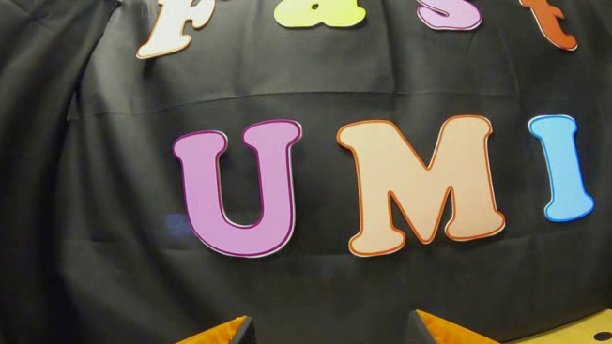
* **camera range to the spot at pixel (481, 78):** 56.9 centimeters
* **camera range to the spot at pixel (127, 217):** 61.6 centimeters
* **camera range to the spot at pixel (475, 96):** 56.4 centimeters
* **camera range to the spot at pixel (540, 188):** 50.2 centimeters
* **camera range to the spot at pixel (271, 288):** 56.9 centimeters
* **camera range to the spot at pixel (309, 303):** 55.4 centimeters
